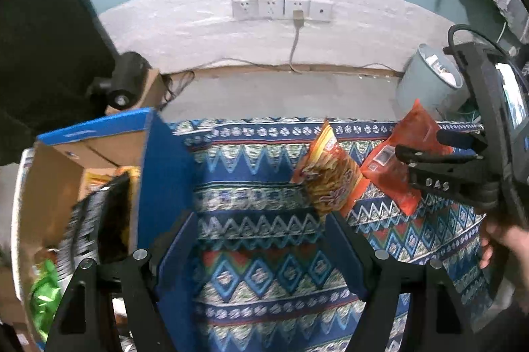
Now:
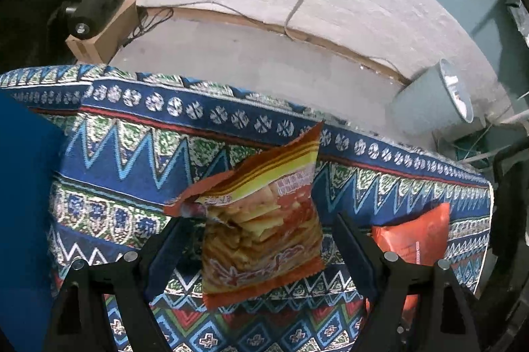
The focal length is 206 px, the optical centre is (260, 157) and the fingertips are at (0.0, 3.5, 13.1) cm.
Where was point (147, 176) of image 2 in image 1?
[269, 169]
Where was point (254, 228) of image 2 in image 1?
[329, 166]
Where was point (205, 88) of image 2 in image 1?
[284, 120]
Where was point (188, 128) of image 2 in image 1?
[284, 140]
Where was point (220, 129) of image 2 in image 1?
[299, 137]
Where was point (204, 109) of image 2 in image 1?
[289, 129]
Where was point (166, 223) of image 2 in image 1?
[284, 191]
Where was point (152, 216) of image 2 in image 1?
[276, 190]
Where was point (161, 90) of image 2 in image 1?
[263, 125]
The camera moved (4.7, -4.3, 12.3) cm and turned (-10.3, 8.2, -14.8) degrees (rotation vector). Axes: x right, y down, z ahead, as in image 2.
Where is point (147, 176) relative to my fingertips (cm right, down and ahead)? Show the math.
Same point in image 1: (269, 169)
Lens distortion: too large to triangulate
Estimated depth ≈ 11.2 cm
Right of the camera ≈ -6.9 cm
Down from the camera ≈ 1.1 cm
Offset = (right, down, depth) - fingertips = (-6.9, 1.1, 11.2) - (0.0, 3.5, 13.1) = (-6.9, -2.4, -1.9) cm
Would closing now pinch that exact spot? no
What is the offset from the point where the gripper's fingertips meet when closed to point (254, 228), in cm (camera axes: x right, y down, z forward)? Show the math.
Same point in image 1: (329, 166)
Lens distortion: small
With the camera's turn undone = (329, 166) rotated by (10.3, -8.2, 14.8) degrees = (298, 143)
Parallax in y = 143 - 228 = -85 px
Pixels from centre = 143 - 157 = -14 px
Depth = (focal length * move down - pixels from centre * move ahead) / parallax = (206 * (-4.3) - (-14) * 12.3) / (-85) = (-885.8 - (-172.2)) / (-85) = -713.6 / (-85) = 8.4 cm
Right of the camera = (x - centre x) * depth / focal length = (254 - 260) * 8.4 / 206 = -0.2 cm
Down from the camera = (y - centre y) * depth / focal length = (228 - 157) * 8.4 / 206 = 2.9 cm
Offset = (right, down, depth) - fingertips = (-0.2, 2.9, 8.4) - (0.0, 3.5, 13.1) = (-0.2, -0.6, -4.7) cm
Would closing now pinch that exact spot? maybe
